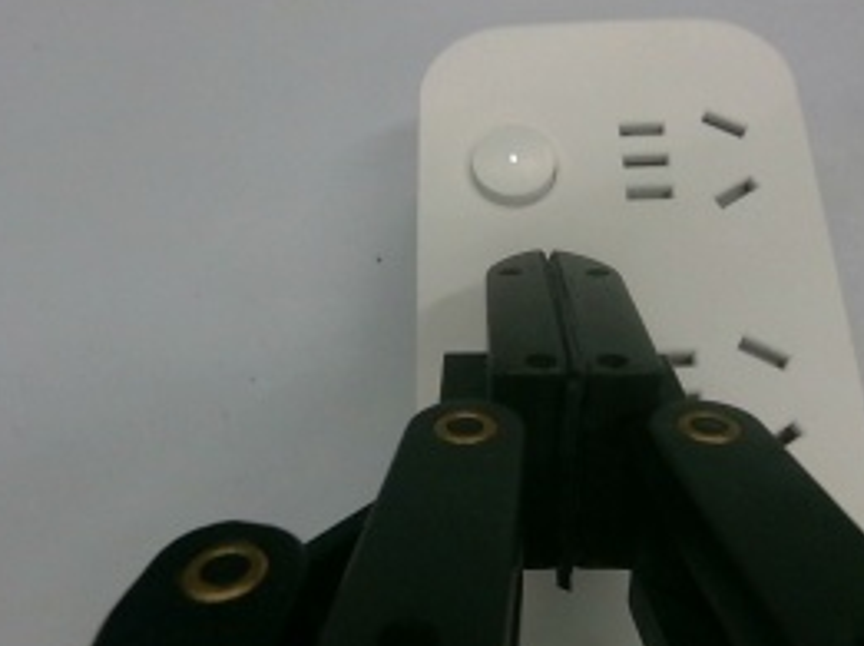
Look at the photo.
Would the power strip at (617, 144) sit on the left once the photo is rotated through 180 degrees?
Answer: yes
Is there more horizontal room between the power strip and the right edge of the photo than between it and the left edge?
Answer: no
